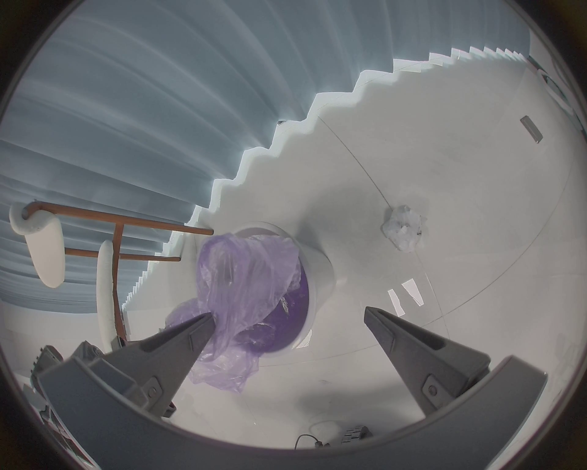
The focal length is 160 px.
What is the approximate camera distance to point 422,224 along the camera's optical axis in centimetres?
33.0

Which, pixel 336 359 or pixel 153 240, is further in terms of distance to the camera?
pixel 153 240

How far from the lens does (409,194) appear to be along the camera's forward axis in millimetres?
349

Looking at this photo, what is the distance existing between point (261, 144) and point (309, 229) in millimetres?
351

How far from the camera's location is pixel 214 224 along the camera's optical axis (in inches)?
26.18

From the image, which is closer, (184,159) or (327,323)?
(327,323)

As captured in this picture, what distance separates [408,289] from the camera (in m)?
0.328

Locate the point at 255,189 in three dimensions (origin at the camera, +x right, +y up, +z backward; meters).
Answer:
(-0.140, 0.176, -0.577)

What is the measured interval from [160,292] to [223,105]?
3.893ft

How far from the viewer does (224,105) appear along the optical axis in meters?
0.339

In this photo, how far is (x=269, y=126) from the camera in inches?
19.43

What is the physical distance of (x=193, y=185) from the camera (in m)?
0.584

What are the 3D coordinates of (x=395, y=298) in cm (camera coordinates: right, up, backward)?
(26.0, -15.6, -33.9)

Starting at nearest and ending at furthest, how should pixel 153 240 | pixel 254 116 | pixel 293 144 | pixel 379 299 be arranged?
pixel 379 299 → pixel 254 116 → pixel 293 144 → pixel 153 240

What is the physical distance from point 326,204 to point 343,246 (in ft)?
0.430

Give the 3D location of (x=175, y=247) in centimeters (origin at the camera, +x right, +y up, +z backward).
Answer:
(-70.2, -6.6, -81.9)

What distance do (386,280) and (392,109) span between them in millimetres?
532

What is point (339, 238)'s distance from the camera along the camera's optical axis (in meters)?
0.424

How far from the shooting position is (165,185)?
478 mm

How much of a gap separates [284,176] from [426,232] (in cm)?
46.1

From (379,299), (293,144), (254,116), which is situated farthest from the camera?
(293,144)

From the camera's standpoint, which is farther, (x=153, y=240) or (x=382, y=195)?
(x=153, y=240)

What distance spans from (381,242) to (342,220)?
0.119m
